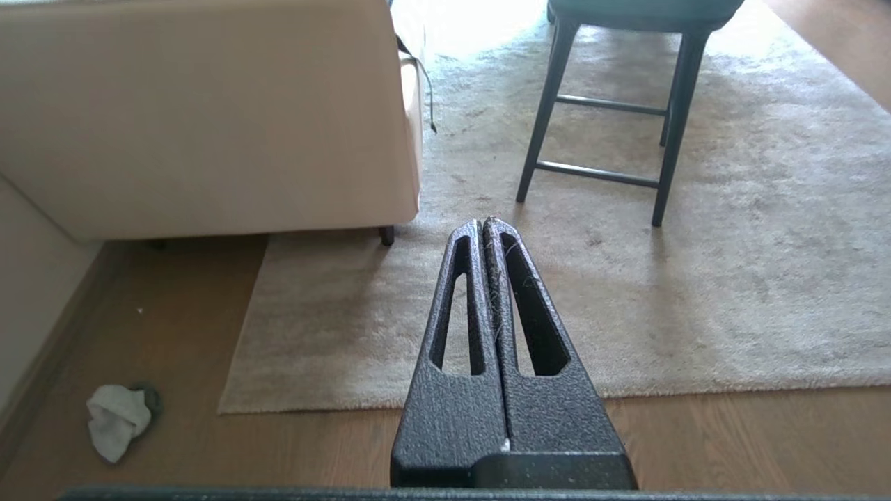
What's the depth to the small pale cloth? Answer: That's 89.2 cm.
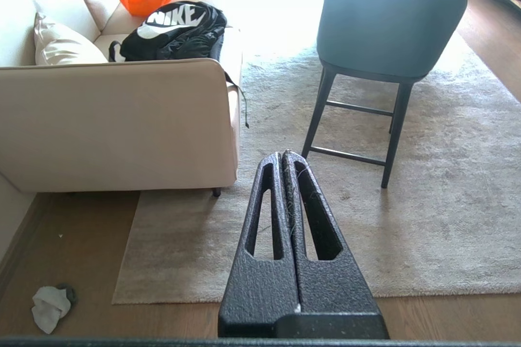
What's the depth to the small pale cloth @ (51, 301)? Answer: That's 101.2 cm.
